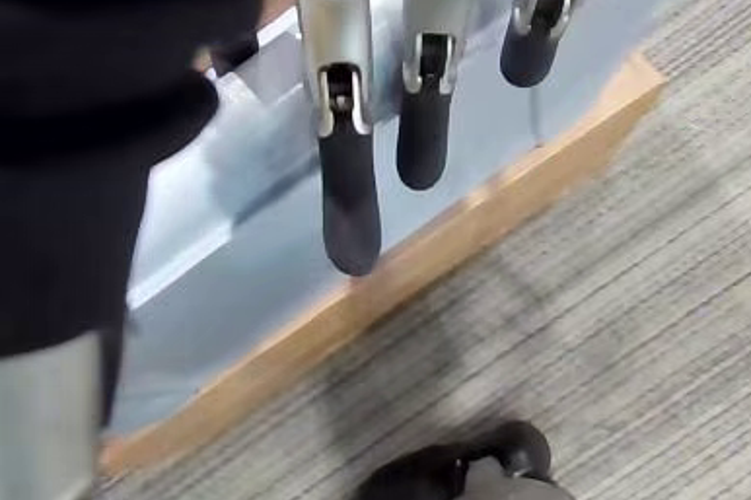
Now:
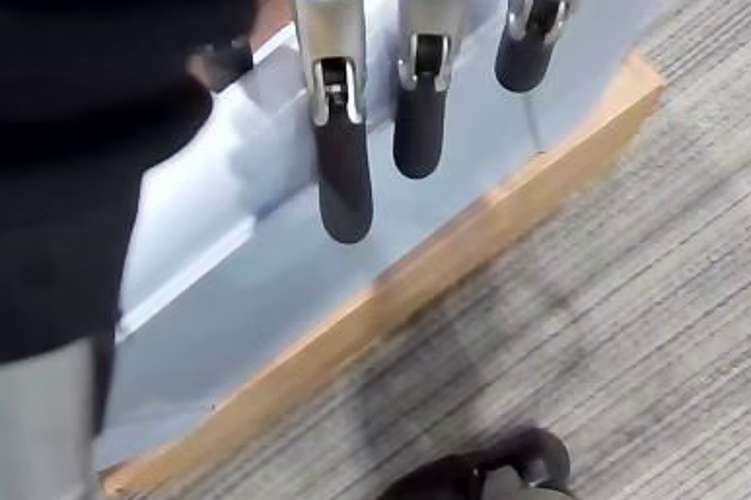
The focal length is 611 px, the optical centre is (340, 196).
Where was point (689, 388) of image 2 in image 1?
[671, 385]
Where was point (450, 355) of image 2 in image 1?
[436, 345]
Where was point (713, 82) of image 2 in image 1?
[706, 85]
